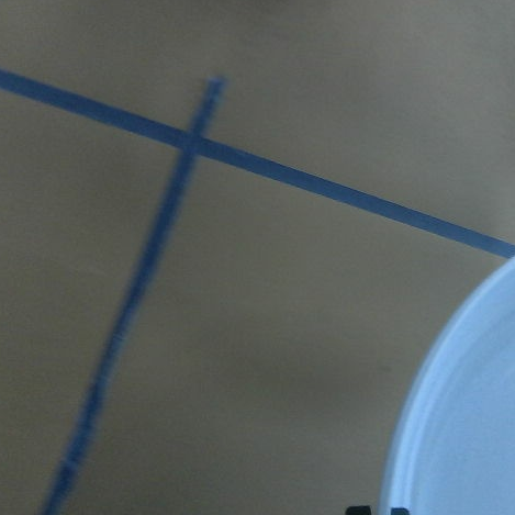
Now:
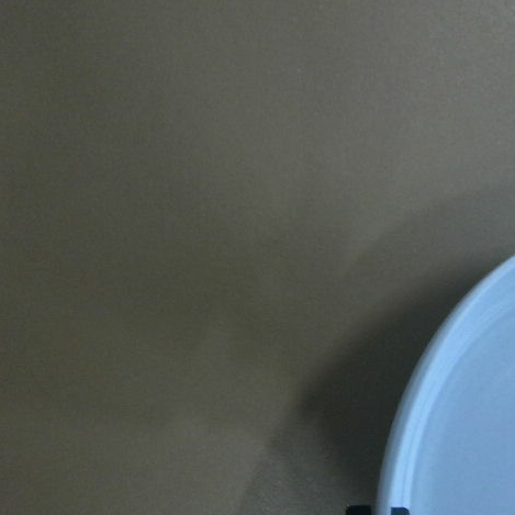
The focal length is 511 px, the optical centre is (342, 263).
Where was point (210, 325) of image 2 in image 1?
out of view
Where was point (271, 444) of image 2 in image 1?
out of view
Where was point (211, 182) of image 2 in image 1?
hidden
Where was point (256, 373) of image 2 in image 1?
out of view
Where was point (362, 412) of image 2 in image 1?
out of view
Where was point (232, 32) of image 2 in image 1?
hidden
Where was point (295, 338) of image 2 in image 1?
out of view
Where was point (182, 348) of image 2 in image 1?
out of view
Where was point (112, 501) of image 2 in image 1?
out of view
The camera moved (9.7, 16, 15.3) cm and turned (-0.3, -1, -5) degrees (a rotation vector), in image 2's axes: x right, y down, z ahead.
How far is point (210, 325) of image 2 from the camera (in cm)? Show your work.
Match in image 1: out of view, so can't triangulate
Depth by eye ≈ 16.9 cm
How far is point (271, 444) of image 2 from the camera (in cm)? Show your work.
Match in image 1: out of view, so can't triangulate
Depth by eye ≈ 17.7 cm
